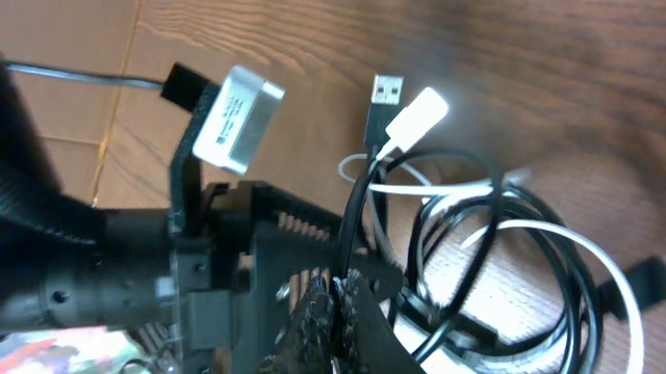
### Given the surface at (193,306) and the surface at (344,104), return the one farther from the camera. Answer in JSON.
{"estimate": "surface at (344,104)"}

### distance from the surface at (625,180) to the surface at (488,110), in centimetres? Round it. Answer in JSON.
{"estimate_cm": 9}

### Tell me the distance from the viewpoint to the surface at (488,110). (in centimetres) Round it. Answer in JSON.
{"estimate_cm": 24}

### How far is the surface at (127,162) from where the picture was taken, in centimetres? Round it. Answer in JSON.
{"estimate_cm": 63}

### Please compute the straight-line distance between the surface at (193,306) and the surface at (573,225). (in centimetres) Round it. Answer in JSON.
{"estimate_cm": 21}

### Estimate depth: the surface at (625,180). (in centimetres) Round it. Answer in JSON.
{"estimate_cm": 19}

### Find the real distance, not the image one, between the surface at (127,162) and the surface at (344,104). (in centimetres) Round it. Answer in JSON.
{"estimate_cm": 51}

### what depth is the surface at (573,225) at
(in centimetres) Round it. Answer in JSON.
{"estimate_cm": 20}

